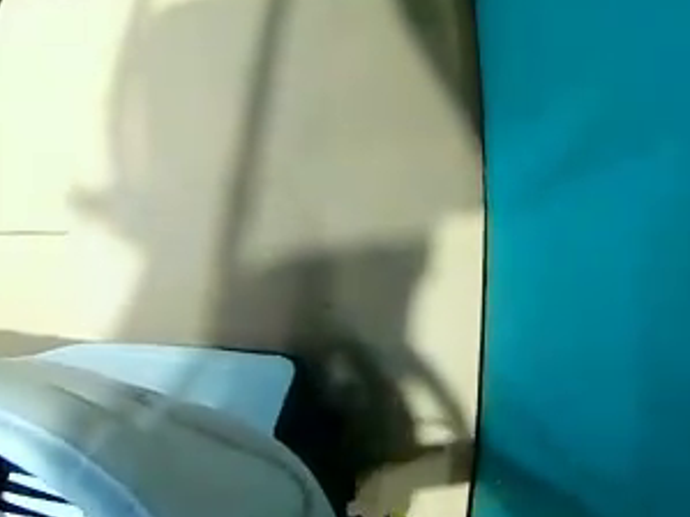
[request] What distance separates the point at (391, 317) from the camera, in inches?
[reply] about 6.4 in
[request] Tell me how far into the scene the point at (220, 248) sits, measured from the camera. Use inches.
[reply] about 6.2 in
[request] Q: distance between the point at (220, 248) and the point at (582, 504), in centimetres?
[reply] about 13.2 cm
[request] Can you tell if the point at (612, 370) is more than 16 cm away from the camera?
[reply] nope
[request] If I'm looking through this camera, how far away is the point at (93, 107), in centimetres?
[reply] about 16.0 cm
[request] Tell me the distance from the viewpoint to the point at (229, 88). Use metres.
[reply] about 0.168 m
